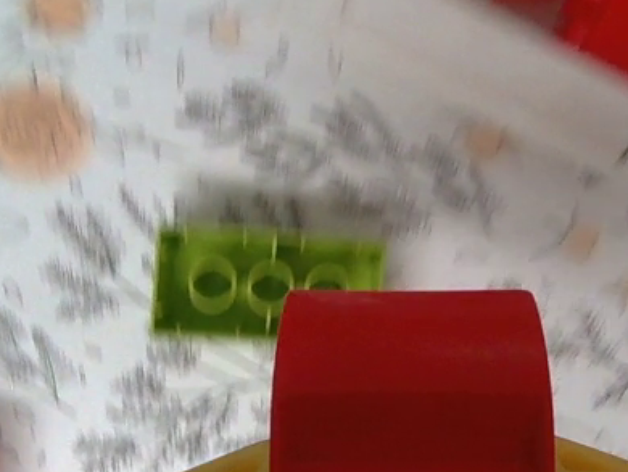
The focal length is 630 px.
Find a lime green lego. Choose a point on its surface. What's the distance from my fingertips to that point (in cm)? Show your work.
Where the fingertips would meet: at (405, 471), depth ≈ 9.3 cm
Lime green lego: at (226, 279), depth ≈ 17.9 cm
Forward = object depth - fingertip depth = 17.9 - 9.3 = 8.6 cm
Right of the fingertips ≈ -5.0 cm
Down from the fingertips ≈ -2.2 cm
Straight-line distance = sqrt(forward^2 + right^2 + down^2) = sqrt(8.6^2 + (-5.0)^2 + (-2.2)^2) = 10.2 cm
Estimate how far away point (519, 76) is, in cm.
16.9
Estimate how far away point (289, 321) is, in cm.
6.7
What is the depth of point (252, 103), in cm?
19.7
